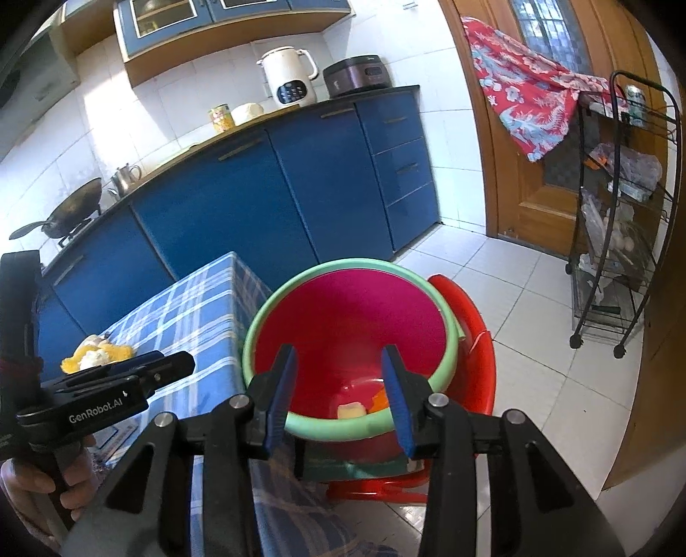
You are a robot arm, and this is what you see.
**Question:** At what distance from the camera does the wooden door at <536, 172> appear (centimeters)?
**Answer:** 79.4 centimeters

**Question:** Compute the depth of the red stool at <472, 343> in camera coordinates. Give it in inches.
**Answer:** 10.7 inches

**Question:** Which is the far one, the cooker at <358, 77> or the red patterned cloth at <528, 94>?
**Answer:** the cooker

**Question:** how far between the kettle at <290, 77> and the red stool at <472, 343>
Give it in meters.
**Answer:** 1.046 meters

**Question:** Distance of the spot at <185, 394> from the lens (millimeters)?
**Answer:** 238 millimeters

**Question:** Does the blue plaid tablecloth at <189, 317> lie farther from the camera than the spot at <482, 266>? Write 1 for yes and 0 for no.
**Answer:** 0

